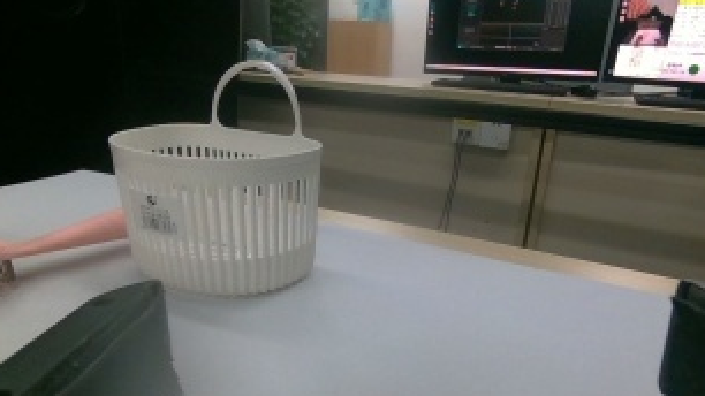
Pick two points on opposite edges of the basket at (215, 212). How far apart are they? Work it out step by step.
Physical span ≈ 14.1 cm
Edge pixels: (122, 206), (318, 163)
Span in pixels = √((318 - 122)² + (206 - 163)²) = 201 px
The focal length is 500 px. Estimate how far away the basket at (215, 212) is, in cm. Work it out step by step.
Distance = focal length · physical span / span in pixels = 500 · 14.1 / 201 = 35.1 cm
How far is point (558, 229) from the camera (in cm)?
149.2
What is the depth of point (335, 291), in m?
0.373
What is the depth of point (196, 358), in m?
0.287
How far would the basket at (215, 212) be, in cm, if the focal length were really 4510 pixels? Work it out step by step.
Distance = focal length · physical span / span in pixels = 4510 · 14.1 / 201 = 316.4 cm
